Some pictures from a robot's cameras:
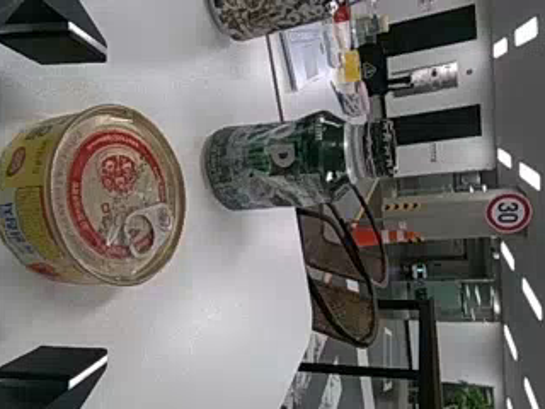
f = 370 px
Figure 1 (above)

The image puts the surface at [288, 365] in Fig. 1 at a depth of 38.3 cm.
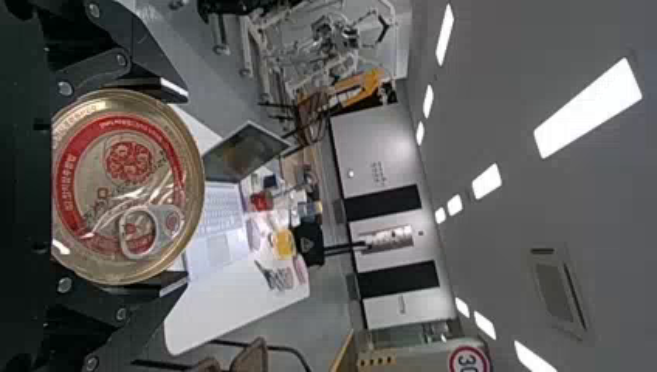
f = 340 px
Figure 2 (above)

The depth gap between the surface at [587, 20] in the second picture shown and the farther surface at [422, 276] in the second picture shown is 550.2 cm.
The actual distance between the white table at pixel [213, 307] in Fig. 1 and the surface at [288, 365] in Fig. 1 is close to 16.1 cm.
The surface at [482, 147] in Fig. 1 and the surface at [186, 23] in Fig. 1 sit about 818.5 cm from each other.
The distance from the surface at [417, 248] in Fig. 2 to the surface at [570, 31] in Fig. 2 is 604.0 cm.
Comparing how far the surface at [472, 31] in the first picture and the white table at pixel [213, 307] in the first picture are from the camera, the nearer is the white table at pixel [213, 307] in the first picture.
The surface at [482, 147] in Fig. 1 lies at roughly 717.3 cm from the camera.
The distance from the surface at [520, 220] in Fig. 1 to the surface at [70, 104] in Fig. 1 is 461.8 cm.
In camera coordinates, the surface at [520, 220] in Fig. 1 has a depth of 385.7 cm.
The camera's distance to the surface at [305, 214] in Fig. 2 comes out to 182.1 cm.
